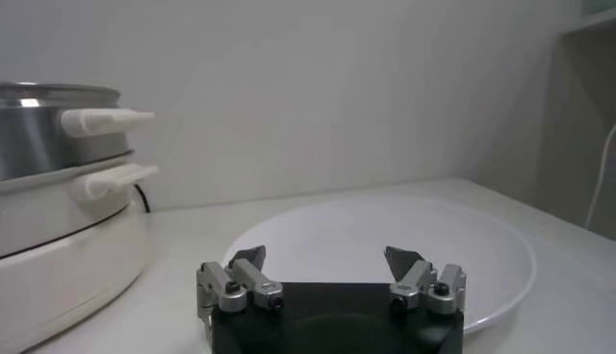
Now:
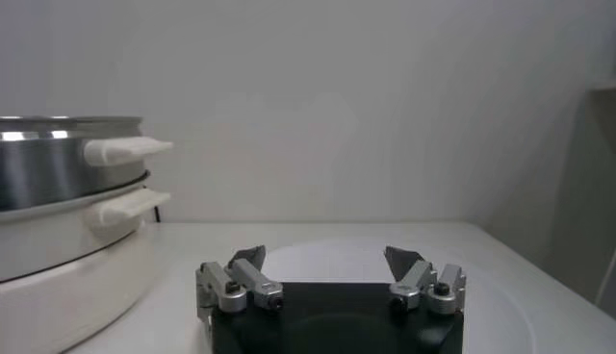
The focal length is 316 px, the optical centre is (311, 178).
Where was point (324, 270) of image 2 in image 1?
[323, 232]
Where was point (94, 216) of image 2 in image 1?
[80, 188]
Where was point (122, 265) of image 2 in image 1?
[116, 242]
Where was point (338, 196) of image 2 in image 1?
[328, 166]
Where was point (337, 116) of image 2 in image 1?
[318, 85]
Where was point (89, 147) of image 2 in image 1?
[65, 115]
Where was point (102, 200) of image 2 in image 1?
[87, 173]
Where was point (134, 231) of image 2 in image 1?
[124, 208]
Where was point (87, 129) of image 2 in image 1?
[61, 99]
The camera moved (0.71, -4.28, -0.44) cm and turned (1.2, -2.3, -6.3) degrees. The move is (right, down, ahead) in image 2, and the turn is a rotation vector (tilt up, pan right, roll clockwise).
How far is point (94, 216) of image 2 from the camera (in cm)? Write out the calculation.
In image 1: (80, 188)
Lens distortion: small
With the camera's turn undone = (80, 188) rotated by (-1.2, 2.3, 6.3) degrees = (99, 170)
Disparity in y = 170 - 216 = -46 px
Pixels from centre = 170 - 178 = -8 px
Depth = (focal length * move down - pixels from centre * move ahead) / disparity = (316 * (-4.28) - (-8) * (-0.44)) / (-46) = (-1352.48 - 3.52) / (-46) = -1356 / (-46) = 29.5 cm
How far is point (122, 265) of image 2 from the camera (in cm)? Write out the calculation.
In image 1: (116, 242)
Lens distortion: small
With the camera's turn undone = (116, 242) rotated by (-1.2, 2.3, 6.3) degrees = (126, 227)
Disparity in y = 227 - 265 = -38 px
Pixels from centre = 227 - 178 = 49 px
Depth = (focal length * move down - pixels from centre * move ahead) / disparity = (316 * (-4.28) - 49 * (-0.44)) / (-38) = (-1352.48 - (-21.56)) / (-38) = -1330.92 / (-38) = 35.0 cm
